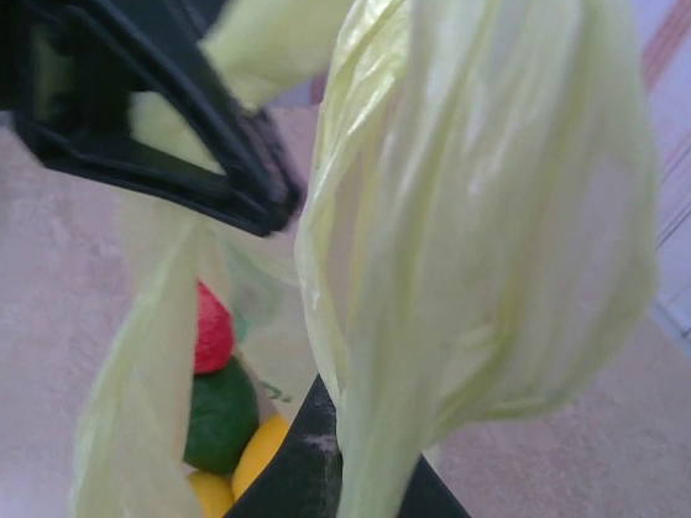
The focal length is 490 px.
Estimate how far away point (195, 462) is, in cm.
33.5
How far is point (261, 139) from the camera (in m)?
0.107
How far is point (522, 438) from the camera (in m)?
0.418
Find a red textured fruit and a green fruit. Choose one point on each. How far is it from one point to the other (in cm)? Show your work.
Red textured fruit: at (211, 357), depth ≈ 33.8 cm
Green fruit: at (225, 409), depth ≈ 33.9 cm
Offset in the image plane ≈ 3.8 cm
Depth offset = 33.9 - 33.8 = 0.1 cm
Total distance = sqrt(offset in the image plane^2 + depth offset^2) = sqrt(3.8^2 + 0.1^2) = 3.8 cm
